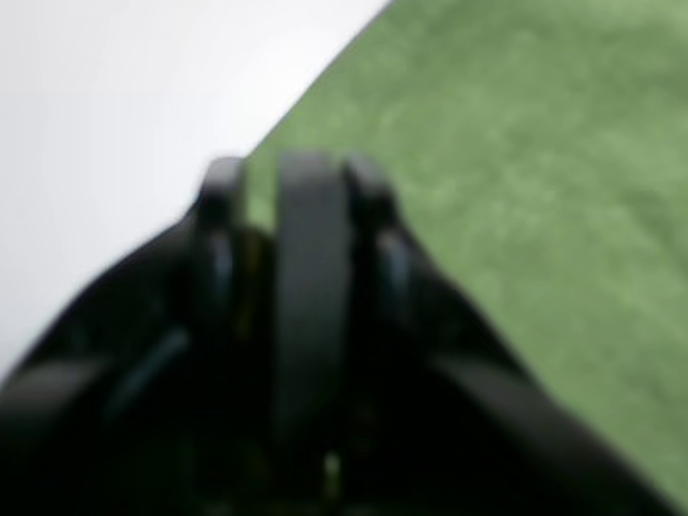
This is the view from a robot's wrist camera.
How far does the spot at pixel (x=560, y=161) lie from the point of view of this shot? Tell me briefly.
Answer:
Estimated at 0.261 meters.
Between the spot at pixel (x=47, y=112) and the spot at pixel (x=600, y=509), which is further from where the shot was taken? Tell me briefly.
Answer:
The spot at pixel (x=47, y=112).
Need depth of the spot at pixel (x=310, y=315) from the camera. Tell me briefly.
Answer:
0.098 meters from the camera.
